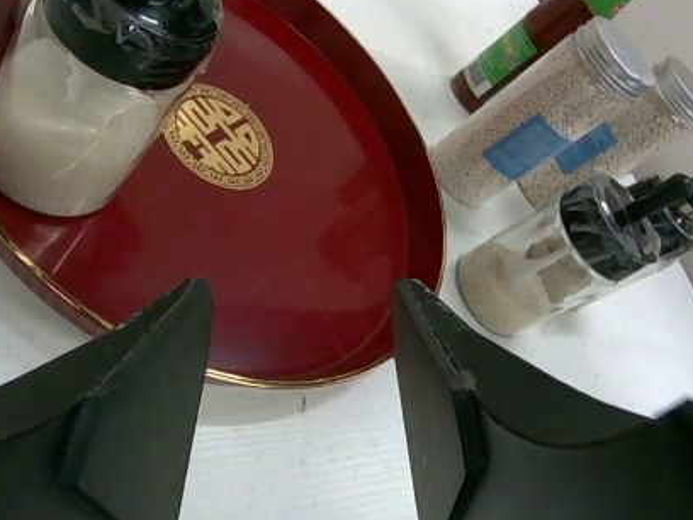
1. I'd like the distance from the camera to the spot at pixel [257, 507]. (in mm)
279
2. I'd like the distance from the camera to the spot at pixel [435, 435]. (in mm)
96
3. I'd like the distance from the camera to the spot at pixel [253, 383]. (in mm)
271
